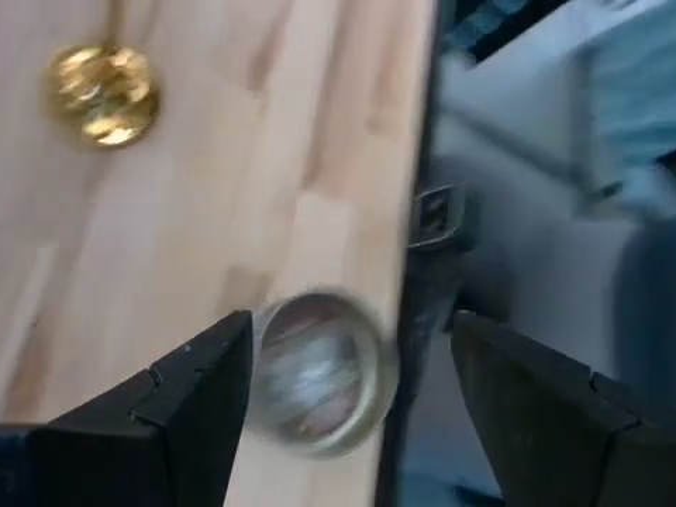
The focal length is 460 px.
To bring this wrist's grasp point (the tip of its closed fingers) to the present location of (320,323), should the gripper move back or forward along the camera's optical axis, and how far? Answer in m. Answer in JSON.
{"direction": "forward", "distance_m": 0.122}

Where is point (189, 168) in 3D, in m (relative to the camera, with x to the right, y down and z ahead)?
(-0.095, -0.055, 0.287)

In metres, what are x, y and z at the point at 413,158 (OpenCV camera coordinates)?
(0.063, -0.080, 0.392)

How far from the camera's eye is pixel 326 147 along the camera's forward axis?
1.136 feet

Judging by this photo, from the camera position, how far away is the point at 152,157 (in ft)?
0.905

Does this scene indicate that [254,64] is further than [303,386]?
Yes

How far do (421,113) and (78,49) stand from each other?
27.1cm

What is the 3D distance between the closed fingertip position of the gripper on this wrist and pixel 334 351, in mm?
130

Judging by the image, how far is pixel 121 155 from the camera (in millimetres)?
266

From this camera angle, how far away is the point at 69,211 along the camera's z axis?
0.806 feet

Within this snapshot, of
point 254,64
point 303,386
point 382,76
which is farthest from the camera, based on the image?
point 382,76

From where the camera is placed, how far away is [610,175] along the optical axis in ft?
6.721

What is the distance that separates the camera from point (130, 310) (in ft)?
0.827

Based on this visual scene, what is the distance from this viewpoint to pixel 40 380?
0.223 meters

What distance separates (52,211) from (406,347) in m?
0.252

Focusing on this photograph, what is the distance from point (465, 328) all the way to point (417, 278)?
262mm

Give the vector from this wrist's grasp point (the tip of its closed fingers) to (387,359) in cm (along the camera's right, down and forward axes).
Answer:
(2.2, 3.4, 12.5)

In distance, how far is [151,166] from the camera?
0.274 metres

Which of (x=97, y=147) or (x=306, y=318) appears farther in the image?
(x=97, y=147)

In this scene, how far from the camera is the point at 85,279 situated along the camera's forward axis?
243 mm

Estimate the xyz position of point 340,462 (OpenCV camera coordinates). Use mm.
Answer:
(1, 139, 302)

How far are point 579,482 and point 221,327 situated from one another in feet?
0.215

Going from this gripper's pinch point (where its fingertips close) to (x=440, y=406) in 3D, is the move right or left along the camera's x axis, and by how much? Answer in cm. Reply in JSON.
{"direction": "right", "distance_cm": 7.4}

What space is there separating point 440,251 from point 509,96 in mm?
1878

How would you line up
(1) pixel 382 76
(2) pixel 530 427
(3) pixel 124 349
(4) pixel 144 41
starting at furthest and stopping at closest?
(1) pixel 382 76 > (4) pixel 144 41 > (3) pixel 124 349 > (2) pixel 530 427

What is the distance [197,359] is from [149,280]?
0.205 meters

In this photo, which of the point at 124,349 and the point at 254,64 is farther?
the point at 254,64
